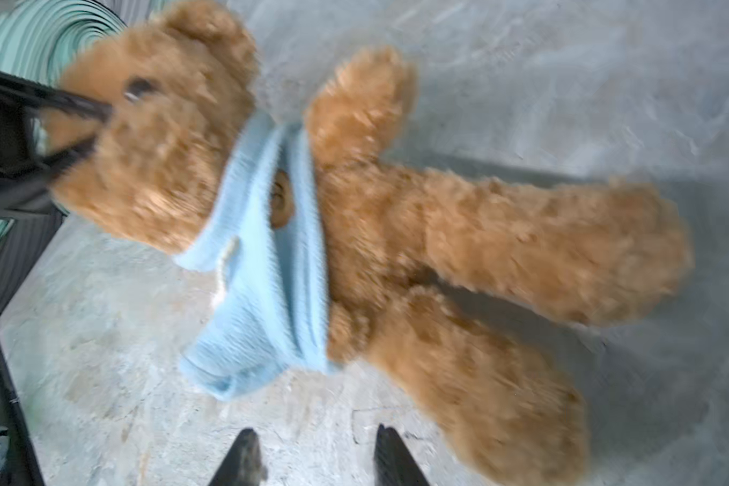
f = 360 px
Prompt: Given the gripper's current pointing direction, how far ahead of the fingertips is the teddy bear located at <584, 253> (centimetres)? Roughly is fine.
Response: 6

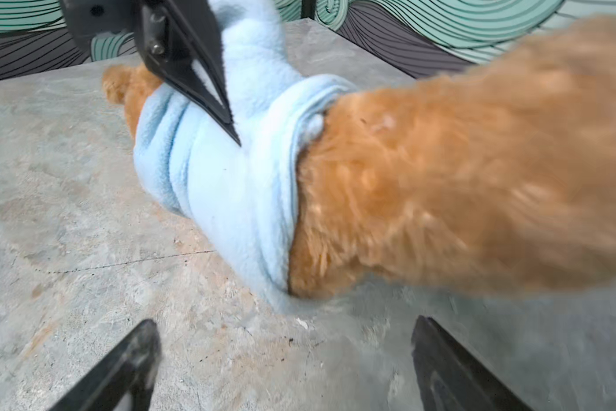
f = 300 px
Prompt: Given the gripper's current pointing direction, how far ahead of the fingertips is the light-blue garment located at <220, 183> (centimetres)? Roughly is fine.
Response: 5

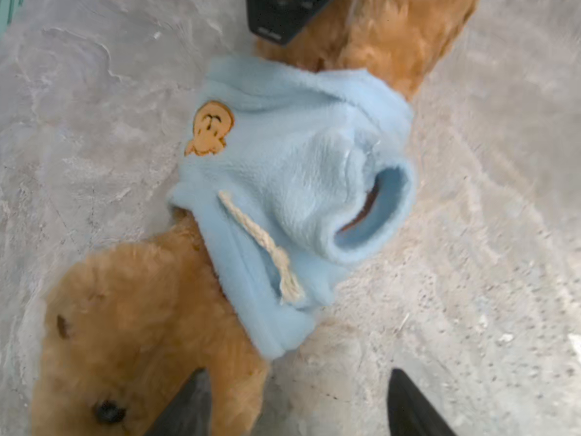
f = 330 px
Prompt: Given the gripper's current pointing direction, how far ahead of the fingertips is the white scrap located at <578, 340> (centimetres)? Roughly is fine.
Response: 6

